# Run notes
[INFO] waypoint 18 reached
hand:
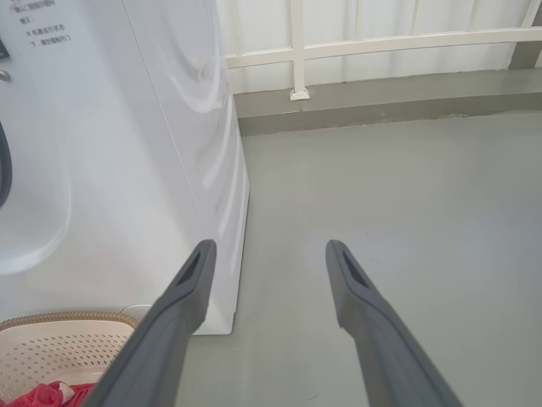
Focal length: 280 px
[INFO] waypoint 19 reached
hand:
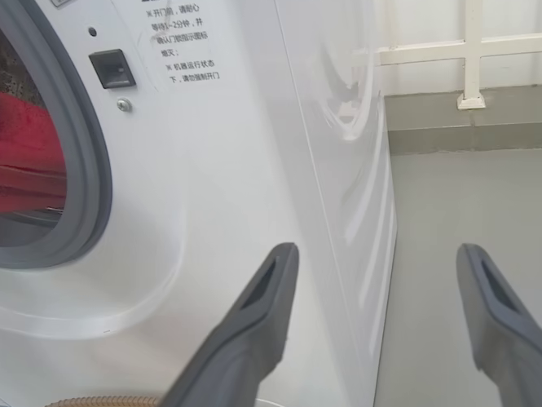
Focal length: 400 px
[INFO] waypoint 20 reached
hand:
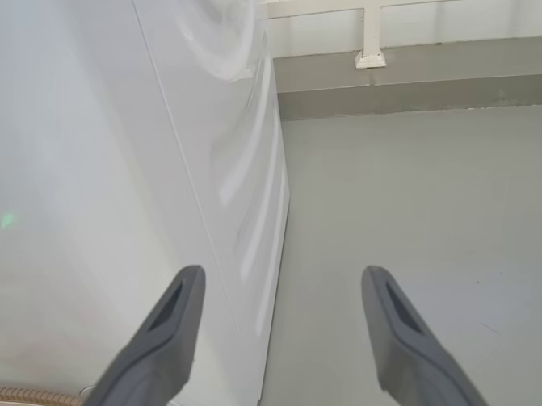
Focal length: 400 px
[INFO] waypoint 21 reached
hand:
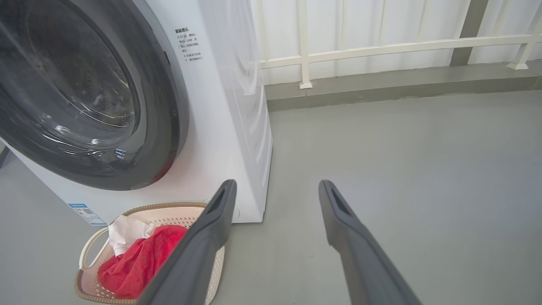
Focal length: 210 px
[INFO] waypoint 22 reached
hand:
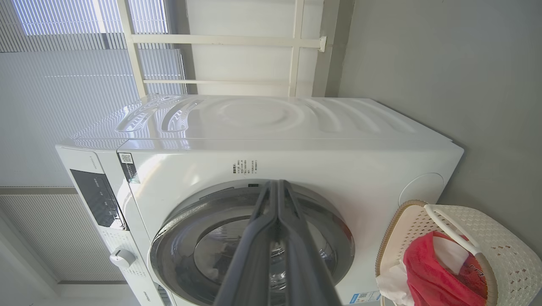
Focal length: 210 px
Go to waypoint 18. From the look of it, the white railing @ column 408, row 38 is 88.5 centimetres from the camera.
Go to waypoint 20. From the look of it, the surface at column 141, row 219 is 20.0 centimetres from the camera.
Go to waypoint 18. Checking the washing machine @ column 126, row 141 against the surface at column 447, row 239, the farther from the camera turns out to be the surface at column 447, row 239.
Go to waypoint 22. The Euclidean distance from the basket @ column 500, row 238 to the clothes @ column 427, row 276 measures 12.5 centimetres.
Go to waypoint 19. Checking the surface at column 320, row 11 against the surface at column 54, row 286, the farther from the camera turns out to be the surface at column 54, row 286.
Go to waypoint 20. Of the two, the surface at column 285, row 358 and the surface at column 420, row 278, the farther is the surface at column 420, row 278.
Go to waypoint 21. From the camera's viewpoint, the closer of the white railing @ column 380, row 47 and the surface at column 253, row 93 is the surface at column 253, row 93.
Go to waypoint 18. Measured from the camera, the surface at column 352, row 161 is 82.4 centimetres away.
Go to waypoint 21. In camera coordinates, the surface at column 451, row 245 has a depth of 44.5 centimetres.
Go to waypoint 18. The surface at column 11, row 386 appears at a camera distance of 34.0 centimetres.
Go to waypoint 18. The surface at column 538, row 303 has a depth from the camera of 44.1 centimetres.
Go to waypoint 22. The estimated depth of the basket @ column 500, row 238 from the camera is 29.0 centimetres.
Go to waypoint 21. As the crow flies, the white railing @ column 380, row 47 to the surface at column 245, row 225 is 105.0 centimetres.
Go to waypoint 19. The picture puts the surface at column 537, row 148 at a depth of 85.3 centimetres.
